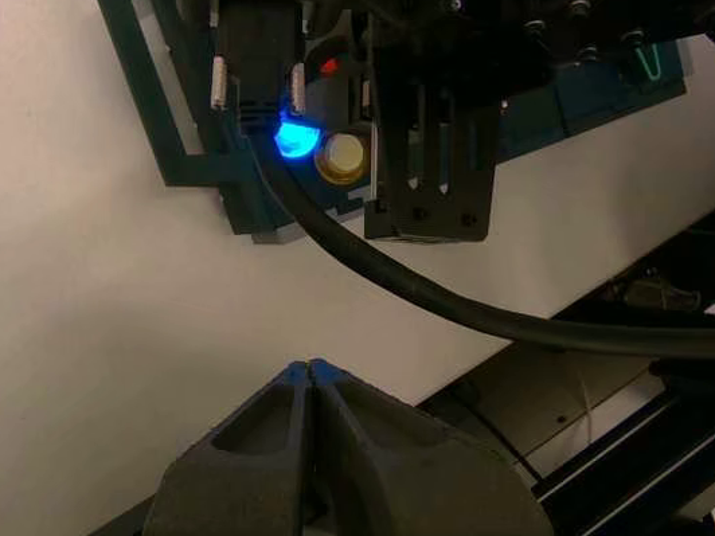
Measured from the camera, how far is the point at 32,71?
1.140ft

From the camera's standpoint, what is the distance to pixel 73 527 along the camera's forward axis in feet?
1.20

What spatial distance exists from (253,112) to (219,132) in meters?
0.18

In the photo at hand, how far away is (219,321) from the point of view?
15.67 inches

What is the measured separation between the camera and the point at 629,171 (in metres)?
0.52

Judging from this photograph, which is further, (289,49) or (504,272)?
(504,272)

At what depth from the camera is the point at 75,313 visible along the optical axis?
36.2 centimetres

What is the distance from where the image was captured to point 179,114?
382 millimetres

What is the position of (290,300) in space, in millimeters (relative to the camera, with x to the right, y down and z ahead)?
(-49, 23, 417)

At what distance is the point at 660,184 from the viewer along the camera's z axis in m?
0.54

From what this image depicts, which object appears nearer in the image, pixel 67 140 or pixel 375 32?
pixel 375 32

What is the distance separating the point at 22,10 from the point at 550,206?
16.23 inches

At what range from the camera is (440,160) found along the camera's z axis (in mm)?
223

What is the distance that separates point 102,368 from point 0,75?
0.20m

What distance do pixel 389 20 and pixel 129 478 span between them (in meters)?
0.34

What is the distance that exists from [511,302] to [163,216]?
281mm

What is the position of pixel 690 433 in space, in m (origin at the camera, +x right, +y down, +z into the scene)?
(0.254, 0.128, 0.486)

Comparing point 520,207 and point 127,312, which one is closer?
point 127,312

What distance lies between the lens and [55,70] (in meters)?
0.35

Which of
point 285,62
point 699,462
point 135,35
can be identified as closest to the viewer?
point 285,62

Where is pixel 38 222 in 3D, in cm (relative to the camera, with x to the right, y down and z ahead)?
(-20.7, -3.0, 35.2)

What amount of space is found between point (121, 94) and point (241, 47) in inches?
10.38

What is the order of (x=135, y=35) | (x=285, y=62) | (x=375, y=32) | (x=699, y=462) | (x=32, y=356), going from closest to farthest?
(x=285, y=62) → (x=375, y=32) → (x=135, y=35) → (x=32, y=356) → (x=699, y=462)
